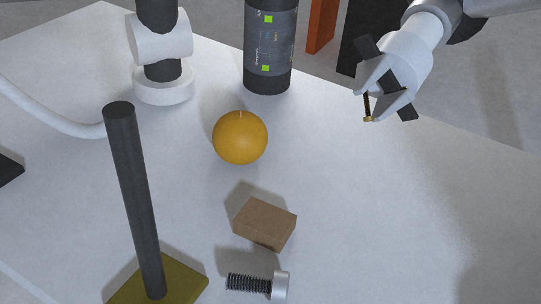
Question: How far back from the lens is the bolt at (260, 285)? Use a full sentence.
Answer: The camera sees the bolt at (260, 285) at a depth of 456 mm.

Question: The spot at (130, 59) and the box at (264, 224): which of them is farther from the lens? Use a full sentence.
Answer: Of the pair the spot at (130, 59) and the box at (264, 224), the one farther out is the spot at (130, 59).

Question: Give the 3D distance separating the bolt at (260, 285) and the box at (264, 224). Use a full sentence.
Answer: From the bolt at (260, 285) to the box at (264, 224) it is 81 mm.

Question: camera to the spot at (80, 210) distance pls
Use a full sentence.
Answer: In this image, the depth of the spot at (80, 210) is roughly 547 mm.

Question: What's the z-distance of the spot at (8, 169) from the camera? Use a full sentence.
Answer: From where the picture was taken, the spot at (8, 169) is about 573 mm away.

